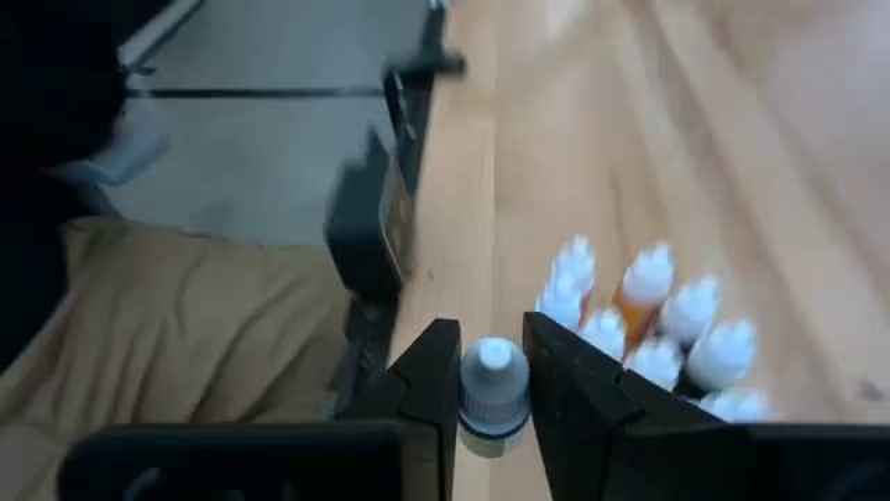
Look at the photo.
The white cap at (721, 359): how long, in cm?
2.6 centimetres
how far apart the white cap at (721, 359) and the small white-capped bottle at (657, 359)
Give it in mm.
24 millimetres
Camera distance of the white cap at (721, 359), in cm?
15.3 centimetres
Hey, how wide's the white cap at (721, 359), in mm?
18 millimetres
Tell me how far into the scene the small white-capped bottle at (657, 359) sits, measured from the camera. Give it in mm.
150 millimetres
